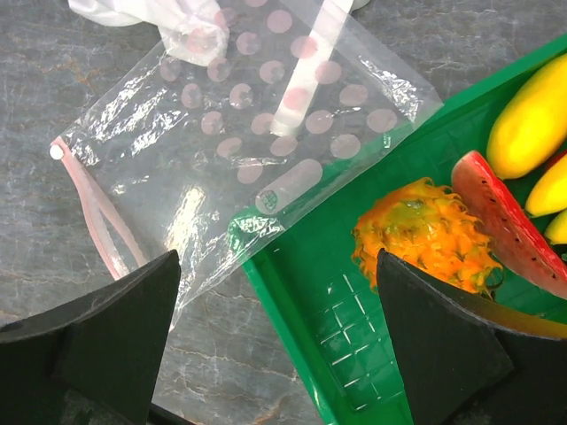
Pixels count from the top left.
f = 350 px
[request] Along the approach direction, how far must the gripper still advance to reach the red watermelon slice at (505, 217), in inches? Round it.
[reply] 4 inches
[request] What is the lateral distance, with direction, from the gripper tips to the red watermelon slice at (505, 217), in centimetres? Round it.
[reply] 19 centimetres right
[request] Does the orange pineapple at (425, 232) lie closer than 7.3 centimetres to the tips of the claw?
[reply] no
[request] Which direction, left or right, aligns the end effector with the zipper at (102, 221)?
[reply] left
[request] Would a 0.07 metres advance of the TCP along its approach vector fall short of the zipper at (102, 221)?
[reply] yes
